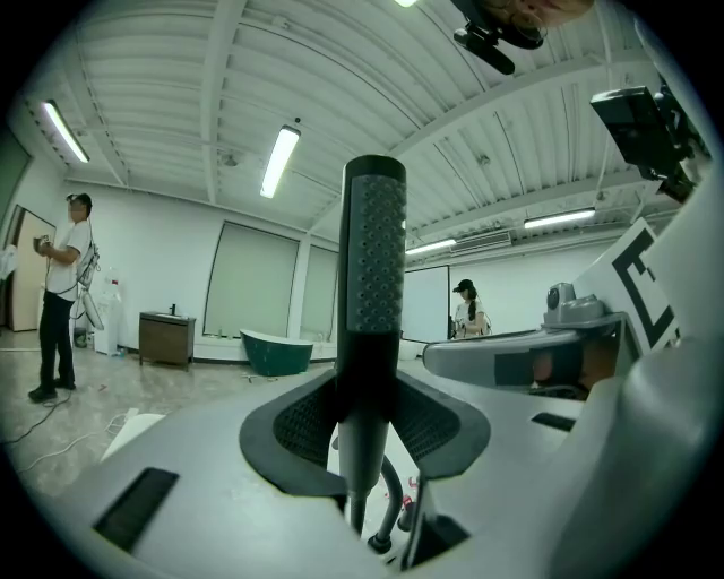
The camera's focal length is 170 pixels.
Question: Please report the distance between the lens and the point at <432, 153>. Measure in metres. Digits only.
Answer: 2.64

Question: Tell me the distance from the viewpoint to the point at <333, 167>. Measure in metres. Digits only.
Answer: 3.20

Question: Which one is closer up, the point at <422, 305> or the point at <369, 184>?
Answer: point at <369, 184>

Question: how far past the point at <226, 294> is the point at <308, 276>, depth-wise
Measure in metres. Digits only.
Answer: 1.56

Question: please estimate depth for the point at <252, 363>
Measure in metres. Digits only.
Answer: 3.23

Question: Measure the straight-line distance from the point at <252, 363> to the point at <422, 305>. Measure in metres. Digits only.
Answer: 3.76

